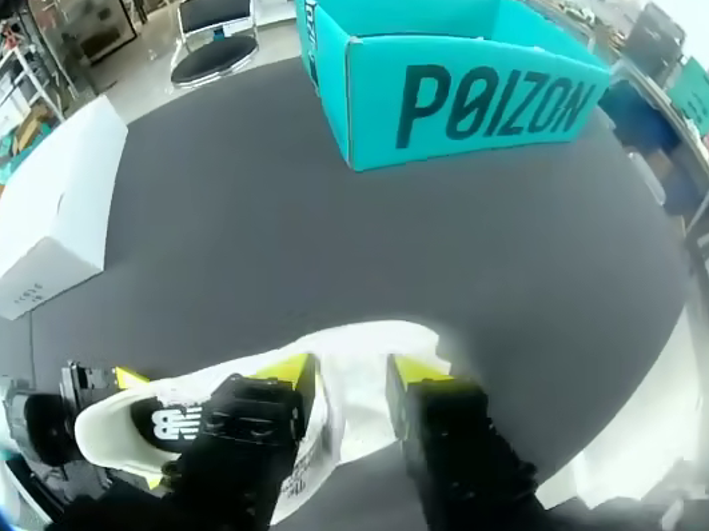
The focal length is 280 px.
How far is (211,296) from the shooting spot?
0.253 metres

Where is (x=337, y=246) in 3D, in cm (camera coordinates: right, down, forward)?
(-1.7, -1.9, 27.0)

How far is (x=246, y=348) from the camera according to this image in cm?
23.6

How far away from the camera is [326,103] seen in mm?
304

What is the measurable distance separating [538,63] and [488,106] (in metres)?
0.082

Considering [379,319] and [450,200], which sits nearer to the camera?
[379,319]

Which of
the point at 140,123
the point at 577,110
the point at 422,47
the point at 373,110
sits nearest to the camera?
the point at 422,47

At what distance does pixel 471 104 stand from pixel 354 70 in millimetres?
135

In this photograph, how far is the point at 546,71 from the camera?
198 mm

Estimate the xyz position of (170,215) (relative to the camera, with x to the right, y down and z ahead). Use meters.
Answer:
(-0.223, -0.058, 0.286)

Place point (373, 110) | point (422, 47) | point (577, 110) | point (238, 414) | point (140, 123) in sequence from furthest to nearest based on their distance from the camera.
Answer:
point (140, 123), point (577, 110), point (373, 110), point (422, 47), point (238, 414)

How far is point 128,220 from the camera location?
0.285 meters

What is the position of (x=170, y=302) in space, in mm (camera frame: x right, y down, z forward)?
(-193, 41, 250)

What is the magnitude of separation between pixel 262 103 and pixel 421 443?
433 mm

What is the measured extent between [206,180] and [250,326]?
0.623 feet

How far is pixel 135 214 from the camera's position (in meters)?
0.288

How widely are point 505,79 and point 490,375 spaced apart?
11.42 inches

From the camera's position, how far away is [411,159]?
0.302 m

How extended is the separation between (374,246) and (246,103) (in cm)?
30.1

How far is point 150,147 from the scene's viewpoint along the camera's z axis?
0.331m

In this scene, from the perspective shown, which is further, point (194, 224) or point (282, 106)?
point (282, 106)

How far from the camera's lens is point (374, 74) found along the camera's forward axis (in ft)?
0.613

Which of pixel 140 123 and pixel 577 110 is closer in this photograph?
pixel 577 110
